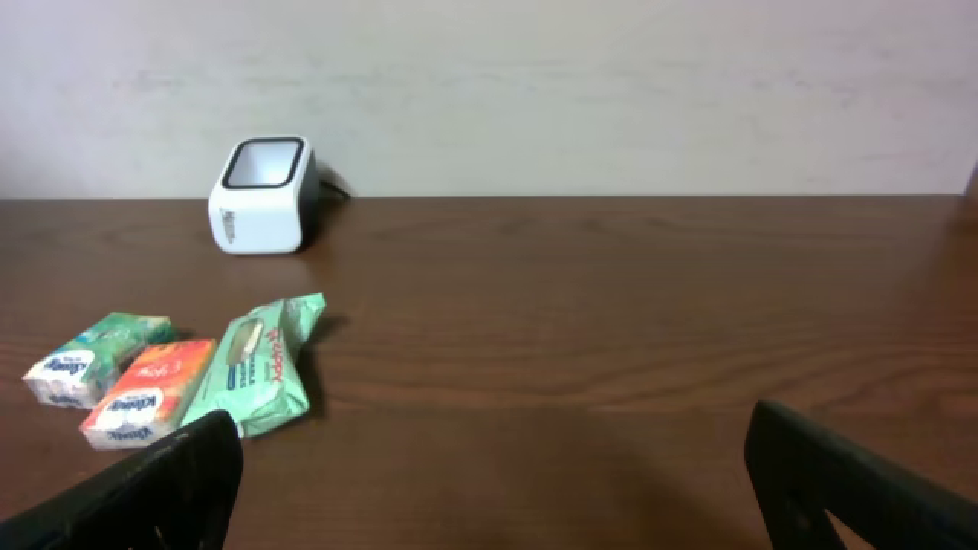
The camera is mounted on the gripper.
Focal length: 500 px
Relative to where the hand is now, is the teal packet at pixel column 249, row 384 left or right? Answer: left
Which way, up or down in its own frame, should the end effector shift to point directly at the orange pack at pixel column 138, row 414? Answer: down
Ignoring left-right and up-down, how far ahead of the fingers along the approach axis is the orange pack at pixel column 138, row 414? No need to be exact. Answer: ~15 cm
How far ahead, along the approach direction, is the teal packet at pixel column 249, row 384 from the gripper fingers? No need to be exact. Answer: ~16 cm
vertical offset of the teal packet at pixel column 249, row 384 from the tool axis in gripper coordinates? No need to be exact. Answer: down by 11 cm
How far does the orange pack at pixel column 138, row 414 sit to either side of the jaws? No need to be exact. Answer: left by 20 cm
